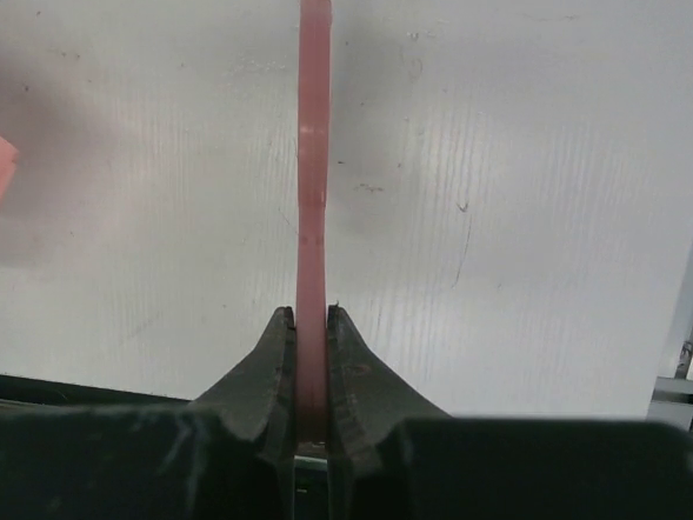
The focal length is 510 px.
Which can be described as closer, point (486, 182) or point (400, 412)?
point (400, 412)

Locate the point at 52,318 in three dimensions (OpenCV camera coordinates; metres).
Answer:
(-0.217, 0.043, 0.360)

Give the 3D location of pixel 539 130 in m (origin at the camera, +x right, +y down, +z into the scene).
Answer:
(0.115, -0.079, 0.310)

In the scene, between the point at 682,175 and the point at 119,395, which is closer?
the point at 682,175

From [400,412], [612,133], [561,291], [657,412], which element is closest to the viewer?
[400,412]

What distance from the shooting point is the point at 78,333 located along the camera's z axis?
0.362 meters

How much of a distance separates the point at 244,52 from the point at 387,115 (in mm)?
97

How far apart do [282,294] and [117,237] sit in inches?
4.79

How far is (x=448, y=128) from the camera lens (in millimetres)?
313

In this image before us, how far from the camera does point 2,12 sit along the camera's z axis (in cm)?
30.8

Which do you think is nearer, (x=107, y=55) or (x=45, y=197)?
(x=107, y=55)

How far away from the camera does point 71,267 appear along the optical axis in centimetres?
34.9

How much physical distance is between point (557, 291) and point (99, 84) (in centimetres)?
32.4

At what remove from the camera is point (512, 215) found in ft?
1.062

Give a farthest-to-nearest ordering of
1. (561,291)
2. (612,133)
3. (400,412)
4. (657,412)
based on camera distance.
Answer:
(657,412) → (561,291) → (612,133) → (400,412)

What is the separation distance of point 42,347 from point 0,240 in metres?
0.085

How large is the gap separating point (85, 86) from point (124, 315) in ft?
0.518

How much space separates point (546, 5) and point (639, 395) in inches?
10.13

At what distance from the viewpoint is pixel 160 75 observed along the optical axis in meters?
0.313

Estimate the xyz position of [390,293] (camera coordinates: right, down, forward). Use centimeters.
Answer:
(2.8, 2.2, 34.1)

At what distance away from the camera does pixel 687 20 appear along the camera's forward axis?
0.958ft

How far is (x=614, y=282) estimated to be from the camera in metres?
0.330

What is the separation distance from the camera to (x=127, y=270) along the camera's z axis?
1.140ft
